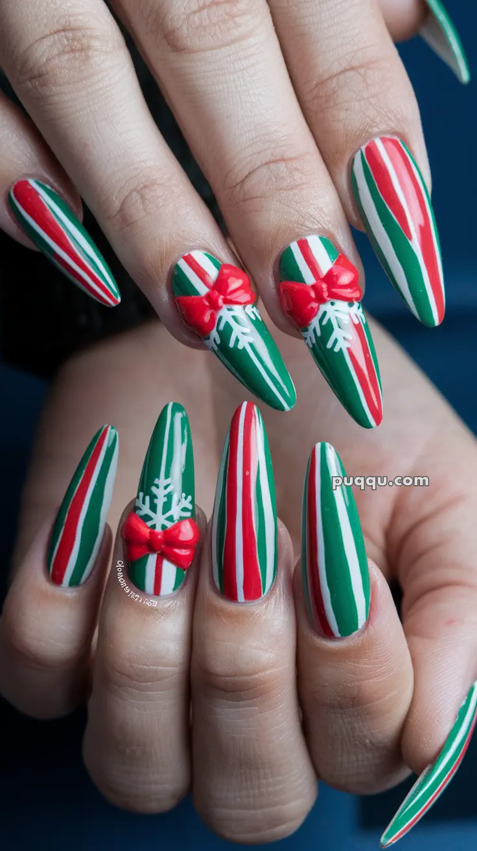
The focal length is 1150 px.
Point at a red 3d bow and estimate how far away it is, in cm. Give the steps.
Pixel: (319, 292)
Endpoints: (284, 310), (357, 273)
Size in the image = sqrt((357 - 284)^2 + (310 - 273)^2) = 82 px
Actual size ≈ 1.2 cm
Depth = focal length * actual size / size in the image = 1150 * 1.2 / 82 = 16.8 cm
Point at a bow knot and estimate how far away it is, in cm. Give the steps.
Pixel: (216, 299)
Endpoints: (185, 322), (247, 275)
Size in the image = sqrt((247 - 185)^2 + (322 - 275)^2) = 78 px
Actual size ≈ 1.2 cm
Depth = focal length * actual size / size in the image = 1150 * 1.2 / 78 = 17.7 cm
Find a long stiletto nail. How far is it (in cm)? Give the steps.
Pixel: (244, 510)
Endpoints: (242, 600), (247, 401)
Size in the image = sqrt((247 - 242)^2 + (600 - 401)^2) = 199 px
Actual size ≈ 3.0 cm
Depth = focal length * actual size / size in the image = 1150 * 3.0 / 199 = 17.3 cm
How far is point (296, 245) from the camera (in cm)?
17.6
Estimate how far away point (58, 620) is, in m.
0.19
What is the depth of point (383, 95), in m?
0.19
